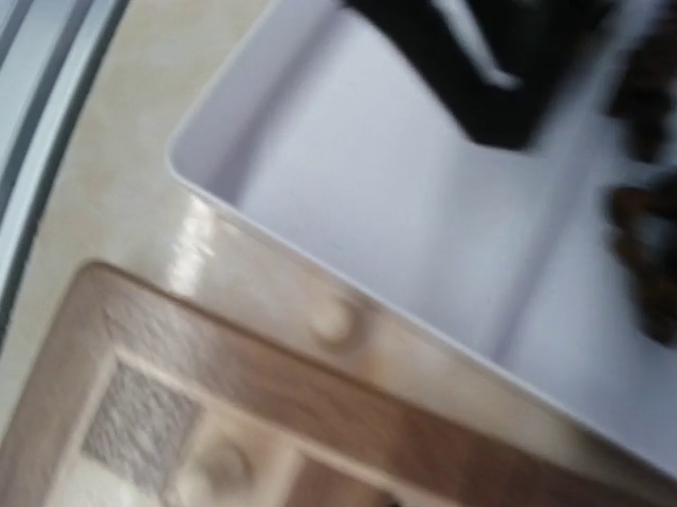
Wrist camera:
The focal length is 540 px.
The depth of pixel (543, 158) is 7.1 in.
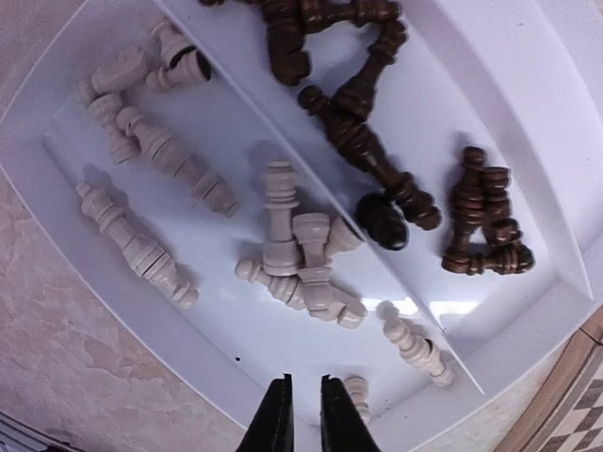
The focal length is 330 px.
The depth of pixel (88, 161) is 5.7 in.
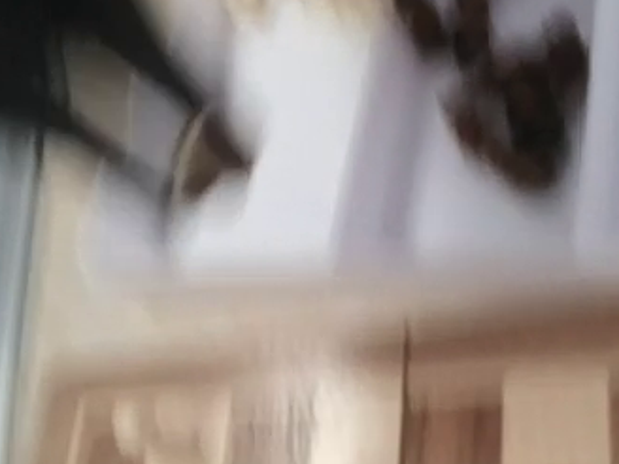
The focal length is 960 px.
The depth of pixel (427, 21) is 13.9 in.
